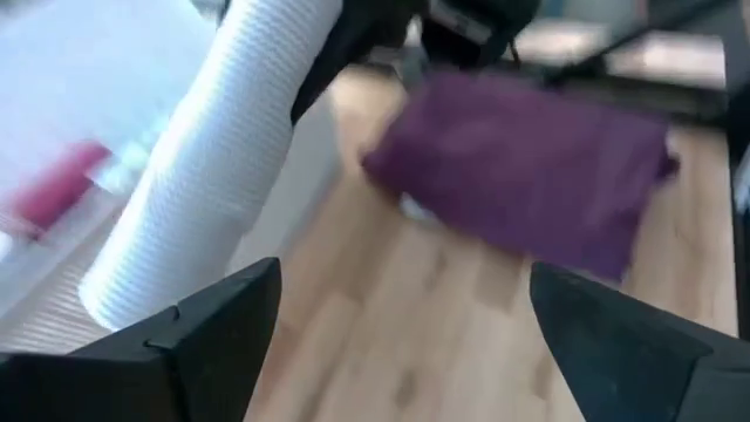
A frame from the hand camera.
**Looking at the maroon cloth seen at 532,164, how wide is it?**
11 inches

